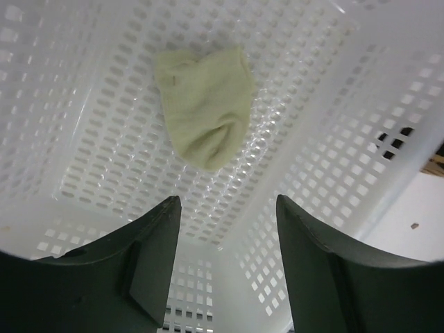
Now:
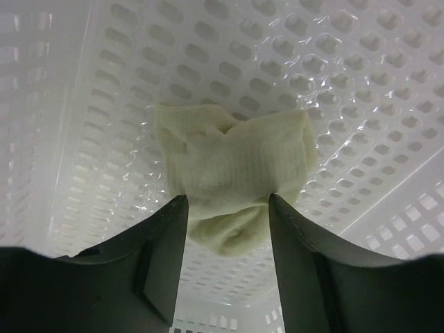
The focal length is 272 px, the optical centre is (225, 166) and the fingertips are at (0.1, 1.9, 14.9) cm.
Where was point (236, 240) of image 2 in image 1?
[216, 155]
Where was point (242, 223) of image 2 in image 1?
[218, 142]
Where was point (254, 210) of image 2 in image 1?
[224, 129]
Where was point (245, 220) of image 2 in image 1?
[219, 138]
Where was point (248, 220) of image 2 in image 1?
[222, 139]
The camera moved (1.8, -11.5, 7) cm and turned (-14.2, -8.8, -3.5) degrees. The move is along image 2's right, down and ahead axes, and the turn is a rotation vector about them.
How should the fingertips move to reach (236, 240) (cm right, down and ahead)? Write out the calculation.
Same point in image 1: (216, 155)
Lens distortion: small
Without the rotation = (216, 155) rotated by (14.2, 8.8, 3.5) degrees = (262, 86)
Disparity in y = 86 - 240 = -154 px
Pixels from centre = 86 - 166 = -80 px
Depth = (focal length · move down - pixels from centre · move ahead) / disparity = (272 · (-11.5) - (-80) · 7) / (-154) = (-3128 - (-560)) / (-154) = -2568 / (-154) = 16.7 cm
Right of the camera = (x - centre x) · depth / focal length = (236 - 225) · 16.7 / 272 = 0.7 cm
Down from the camera = (y - centre y) · depth / focal length = (240 - 166) · 16.7 / 272 = 4.5 cm
From the fingertips = (right, down, depth) - fingertips = (0.7, 4.5, 16.7) - (0.1, 1.9, 14.9) = (0.6, 2.6, 1.8) cm
If I closed now, would that point be between the fingertips? no
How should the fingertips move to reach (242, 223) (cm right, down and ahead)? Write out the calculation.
Same point in image 1: (218, 142)
Lens distortion: small
Without the rotation = (218, 142) rotated by (14.2, 8.8, 3.5) degrees = (265, 71)
Disparity in y = 71 - 223 = -152 px
Pixels from centre = 71 - 166 = -95 px
Depth = (focal length · move down - pixels from centre · move ahead) / disparity = (272 · (-11.5) - (-95) · 7) / (-152) = (-3128 - (-665)) / (-152) = -2463 / (-152) = 16.2 cm
Right of the camera = (x - centre x) · depth / focal length = (242 - 225) · 16.2 / 272 = 1.0 cm
Down from the camera = (y - centre y) · depth / focal length = (223 - 166) · 16.2 / 272 = 3.4 cm
From the fingertips = (right, down, depth) - fingertips = (1.0, 3.4, 16.2) - (0.1, 1.9, 14.9) = (0.9, 1.5, 1.3) cm
If I closed now, would that point be between the fingertips? no
